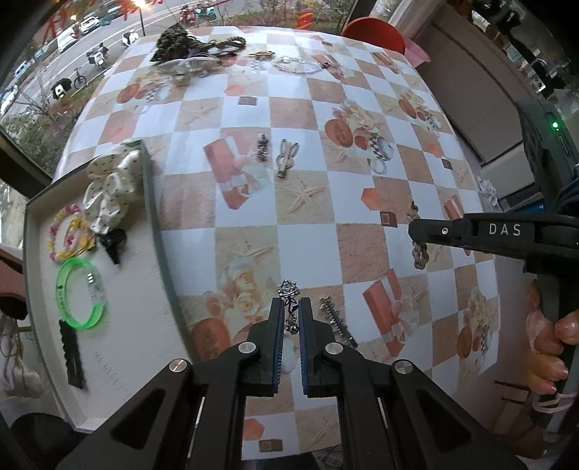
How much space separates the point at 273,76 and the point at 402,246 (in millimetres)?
325

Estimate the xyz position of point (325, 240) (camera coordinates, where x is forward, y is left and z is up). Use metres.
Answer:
(0.236, -0.036, 0.006)

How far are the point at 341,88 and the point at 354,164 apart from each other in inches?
6.71

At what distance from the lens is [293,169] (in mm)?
248

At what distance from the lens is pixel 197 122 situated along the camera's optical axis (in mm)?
238

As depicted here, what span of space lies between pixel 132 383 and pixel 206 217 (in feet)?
0.652

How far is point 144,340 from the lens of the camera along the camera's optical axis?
171mm

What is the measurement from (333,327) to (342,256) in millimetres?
76

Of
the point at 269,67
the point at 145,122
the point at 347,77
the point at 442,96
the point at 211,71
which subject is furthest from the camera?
the point at 442,96

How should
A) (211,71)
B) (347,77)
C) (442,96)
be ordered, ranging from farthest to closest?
(442,96) > (347,77) > (211,71)

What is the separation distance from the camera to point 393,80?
35.3 centimetres

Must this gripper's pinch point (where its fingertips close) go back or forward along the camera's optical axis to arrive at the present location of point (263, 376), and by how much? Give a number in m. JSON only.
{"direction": "back", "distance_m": 0.064}

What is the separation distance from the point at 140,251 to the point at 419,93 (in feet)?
1.950

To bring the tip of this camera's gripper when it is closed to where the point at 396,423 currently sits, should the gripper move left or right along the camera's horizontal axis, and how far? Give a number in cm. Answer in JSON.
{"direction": "right", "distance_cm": 3.2}

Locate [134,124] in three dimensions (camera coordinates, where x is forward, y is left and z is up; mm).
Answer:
(218, 219, 170)

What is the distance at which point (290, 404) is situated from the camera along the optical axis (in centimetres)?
19.0

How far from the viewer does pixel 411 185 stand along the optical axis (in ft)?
0.928

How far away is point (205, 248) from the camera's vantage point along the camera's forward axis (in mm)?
209

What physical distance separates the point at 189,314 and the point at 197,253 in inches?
2.41

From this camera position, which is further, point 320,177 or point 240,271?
point 320,177

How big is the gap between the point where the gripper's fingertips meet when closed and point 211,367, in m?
0.069

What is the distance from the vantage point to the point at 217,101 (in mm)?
252

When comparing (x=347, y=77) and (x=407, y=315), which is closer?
(x=407, y=315)

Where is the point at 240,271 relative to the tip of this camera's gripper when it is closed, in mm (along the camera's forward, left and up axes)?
(81, 49, 11)

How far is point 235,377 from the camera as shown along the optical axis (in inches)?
2.40

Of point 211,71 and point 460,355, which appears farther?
point 211,71

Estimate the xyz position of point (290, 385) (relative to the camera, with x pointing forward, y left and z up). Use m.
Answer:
(0.195, 0.002, -0.140)
